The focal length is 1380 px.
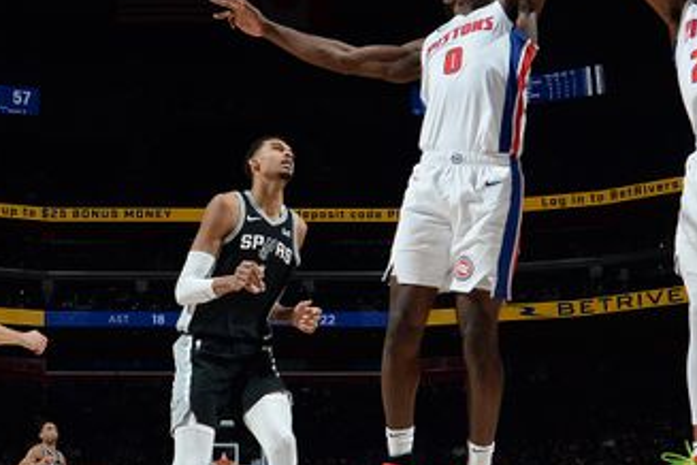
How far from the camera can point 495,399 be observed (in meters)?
6.02

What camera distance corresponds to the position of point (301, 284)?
101ft

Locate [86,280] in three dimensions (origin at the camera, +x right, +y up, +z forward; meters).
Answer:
(-5.92, -1.10, 30.95)

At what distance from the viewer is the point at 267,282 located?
658 cm

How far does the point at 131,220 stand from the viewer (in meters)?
29.4

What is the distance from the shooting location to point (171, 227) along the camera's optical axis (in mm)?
31446

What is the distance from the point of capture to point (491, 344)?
596cm

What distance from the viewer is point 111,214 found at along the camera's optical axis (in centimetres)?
2967

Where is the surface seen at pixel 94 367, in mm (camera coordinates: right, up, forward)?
(-5821, -3116, 31621)

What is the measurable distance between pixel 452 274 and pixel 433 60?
988mm

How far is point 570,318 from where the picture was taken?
95.6 feet

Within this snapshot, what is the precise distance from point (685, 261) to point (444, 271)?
3.16 ft

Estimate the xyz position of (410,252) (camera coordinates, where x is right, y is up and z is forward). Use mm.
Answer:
(256, -82, 5958)

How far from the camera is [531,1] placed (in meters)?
6.07
